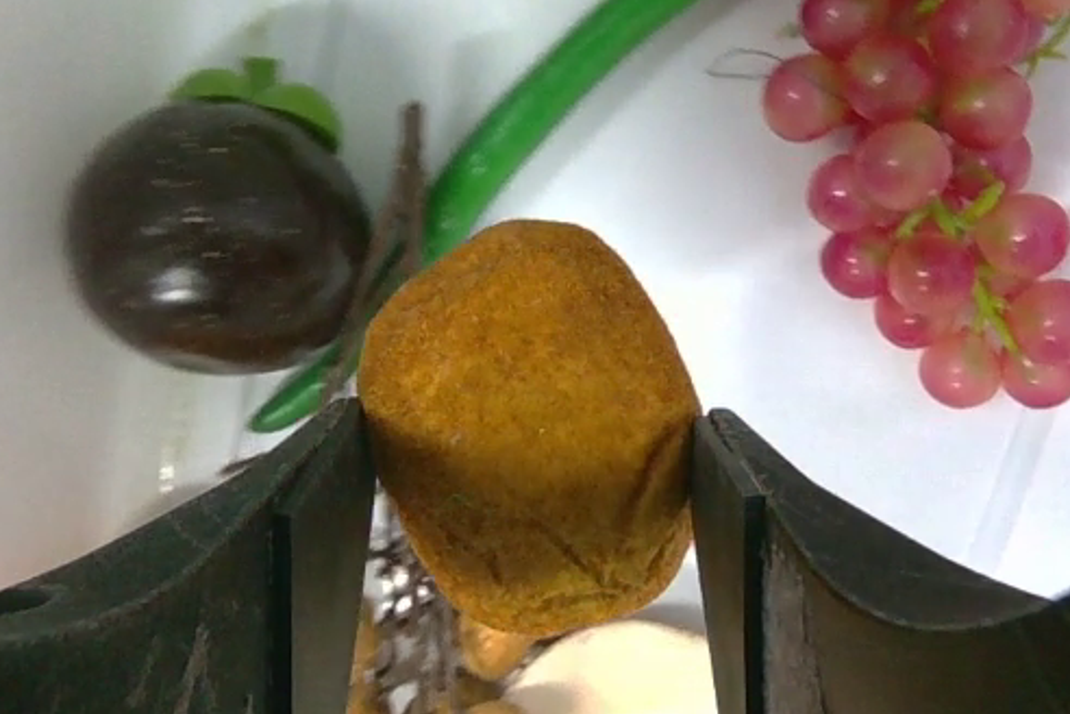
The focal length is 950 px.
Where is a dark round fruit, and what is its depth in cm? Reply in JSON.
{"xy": [220, 225], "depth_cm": 18.8}
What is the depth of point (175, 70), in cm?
23.5
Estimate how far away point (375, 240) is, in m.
0.211
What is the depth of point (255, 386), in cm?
25.3
